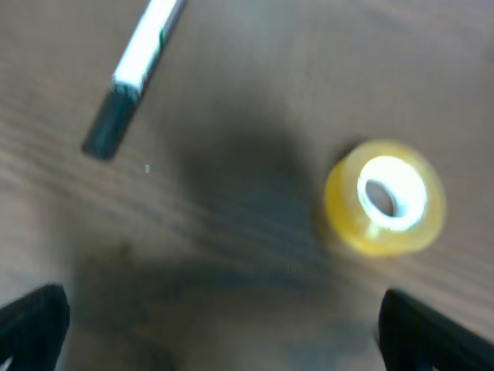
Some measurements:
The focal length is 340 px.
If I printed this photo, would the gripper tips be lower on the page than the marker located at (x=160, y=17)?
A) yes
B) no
A)
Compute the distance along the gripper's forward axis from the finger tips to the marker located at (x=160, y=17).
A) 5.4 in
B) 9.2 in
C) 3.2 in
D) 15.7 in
A)
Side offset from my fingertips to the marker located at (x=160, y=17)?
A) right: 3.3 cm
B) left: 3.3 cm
B)
